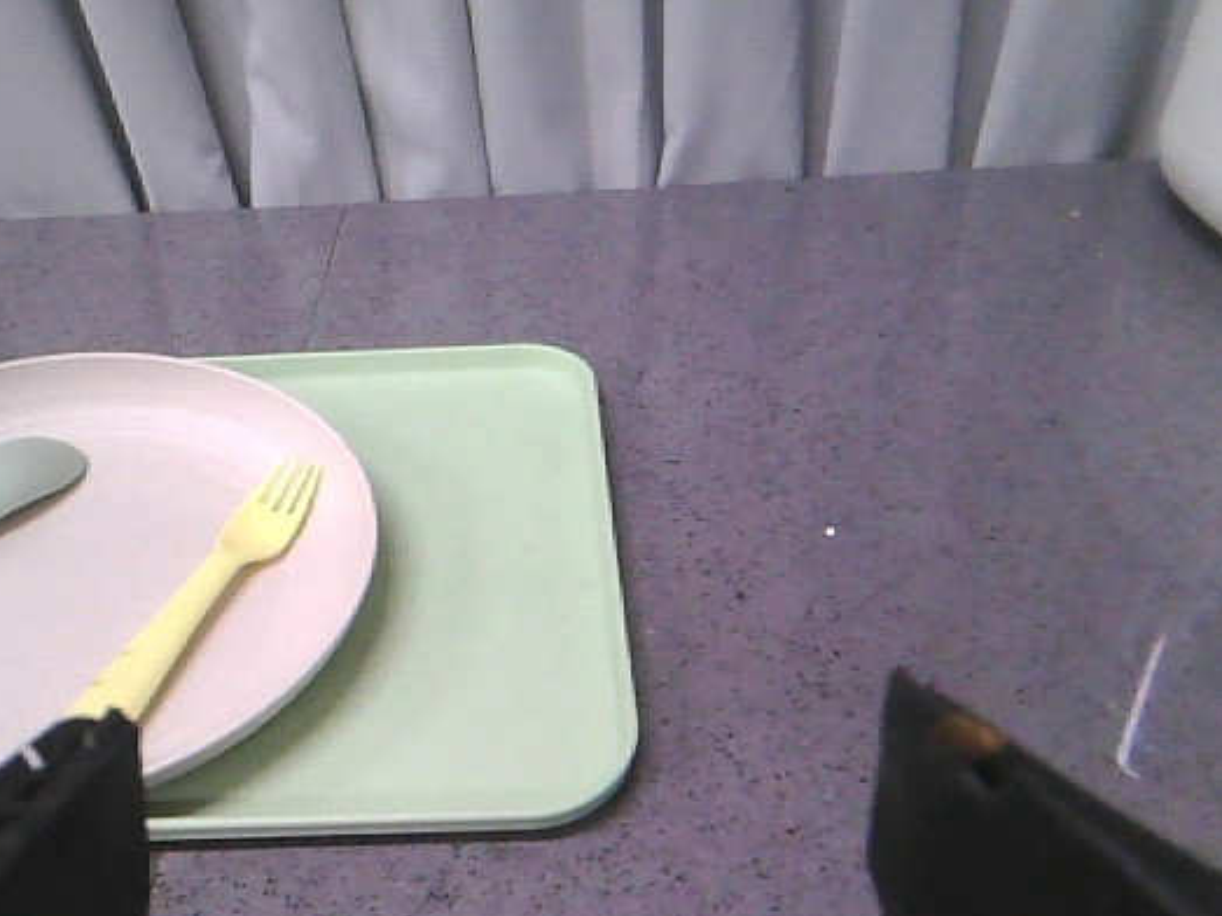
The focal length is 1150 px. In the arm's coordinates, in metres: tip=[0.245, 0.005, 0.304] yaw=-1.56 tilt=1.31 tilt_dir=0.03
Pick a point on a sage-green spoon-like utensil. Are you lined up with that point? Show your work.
Sage-green spoon-like utensil: at (26, 468)
Going straight down, the gripper lands: below the image
Error right in the image ≈ -0.207 m
Error up in the image ≈ 0.314 m
Image right, in the arm's axes = (cos(yaw), sin(yaw)) = (cos(-1.56), sin(-1.56)) = (0.011, -1.000)
Image up, in the arm's axes = (-sin(yaw), cos(yaw)) = (1.000, 0.011)
Move = error right × image right + error up × image up = -0.207 × (0.011, -1.000) + 0.314 × (1.000, 0.011) = (0.312, 0.210) m
Target = tip + move = (0.245, 0.005) + (0.312, 0.210) = (0.557, 0.215) m
Distance to move = √(0.312² + 0.210²) = 0.376 m
Lined up (within 0.02 m)? 0.376 ≥ 0.02, so no
